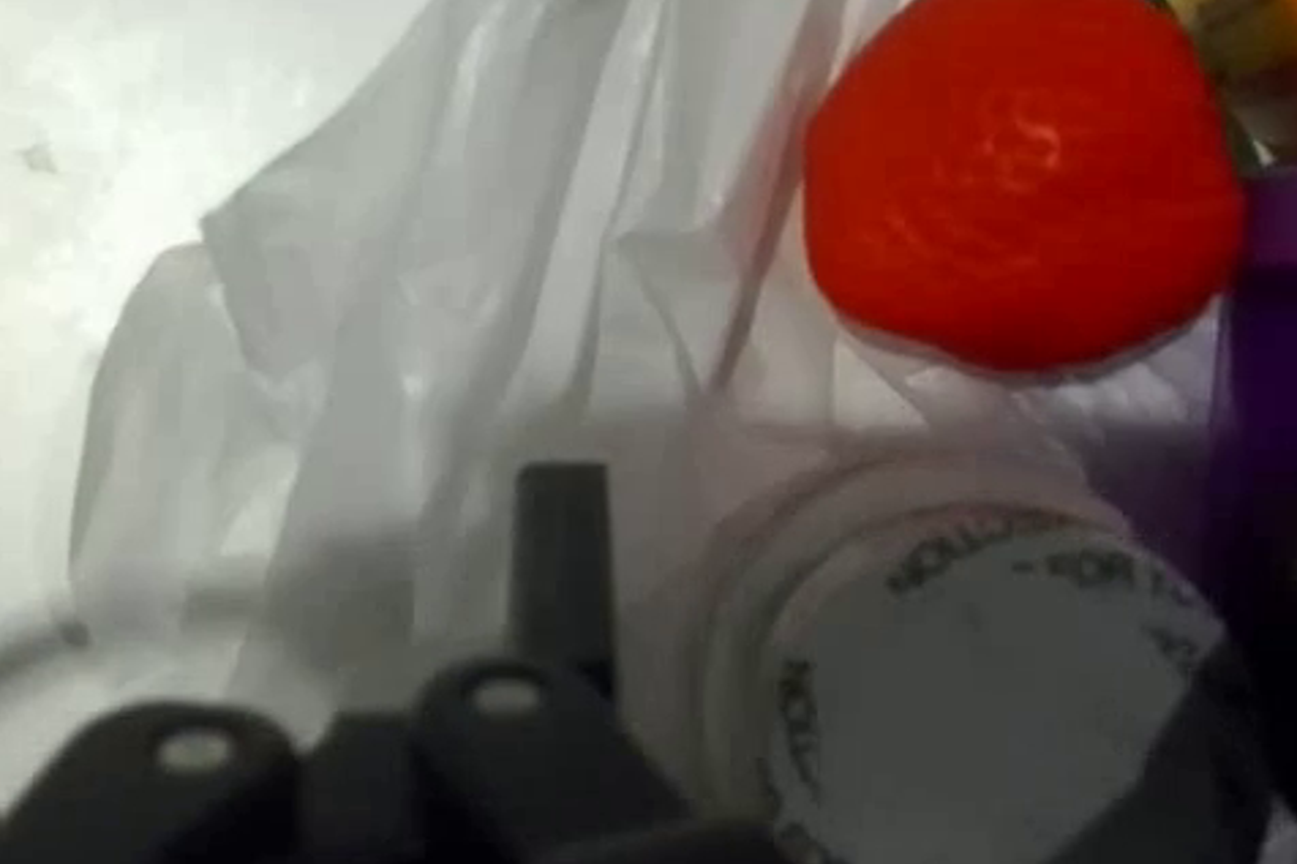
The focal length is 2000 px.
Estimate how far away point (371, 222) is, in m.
0.201
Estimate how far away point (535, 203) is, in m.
0.204
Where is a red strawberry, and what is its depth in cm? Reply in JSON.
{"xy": [1023, 219], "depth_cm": 20.2}
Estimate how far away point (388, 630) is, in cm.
20.7
